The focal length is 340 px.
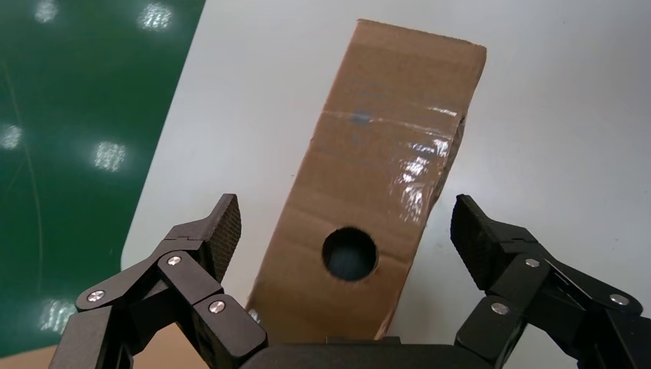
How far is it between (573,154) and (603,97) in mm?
67

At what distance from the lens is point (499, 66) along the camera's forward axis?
14.09 inches

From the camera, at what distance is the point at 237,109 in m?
0.398

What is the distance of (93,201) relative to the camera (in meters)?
0.407

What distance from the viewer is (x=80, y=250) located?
39.8 cm

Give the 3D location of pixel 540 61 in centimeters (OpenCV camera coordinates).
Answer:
(22.8, -13.5, 35.2)

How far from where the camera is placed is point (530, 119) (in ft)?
1.130

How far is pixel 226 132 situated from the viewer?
15.56 inches

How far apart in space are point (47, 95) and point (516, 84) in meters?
0.579

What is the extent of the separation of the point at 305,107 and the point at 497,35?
22.4 centimetres

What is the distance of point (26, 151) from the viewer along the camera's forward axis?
0.429 m

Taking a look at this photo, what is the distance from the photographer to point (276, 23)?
0.409 metres

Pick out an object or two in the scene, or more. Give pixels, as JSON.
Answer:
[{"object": "box", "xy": [384, 177]}]

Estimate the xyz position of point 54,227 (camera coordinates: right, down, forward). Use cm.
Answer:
(-33.4, 4.7, 40.7)

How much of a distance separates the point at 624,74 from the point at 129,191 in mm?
558
